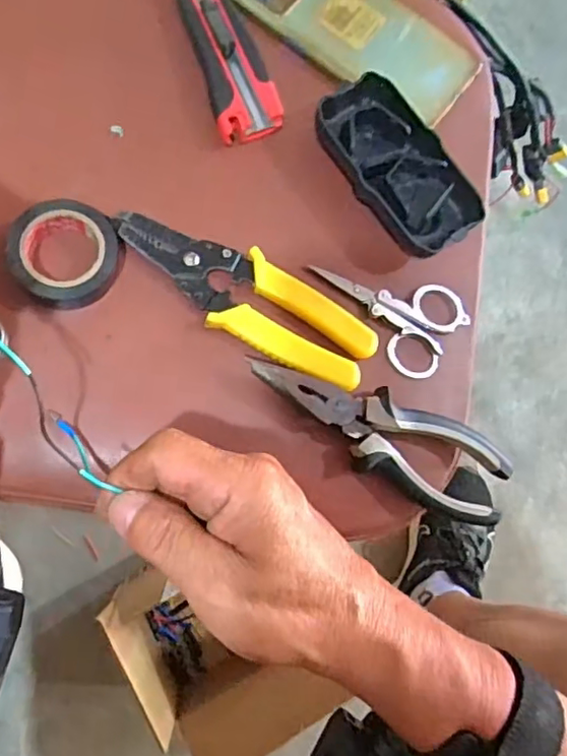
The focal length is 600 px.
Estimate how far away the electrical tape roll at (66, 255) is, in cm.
32.4
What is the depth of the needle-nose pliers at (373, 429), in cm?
32.4
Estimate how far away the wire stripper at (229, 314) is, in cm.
33.6
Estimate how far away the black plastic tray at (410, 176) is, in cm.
35.2
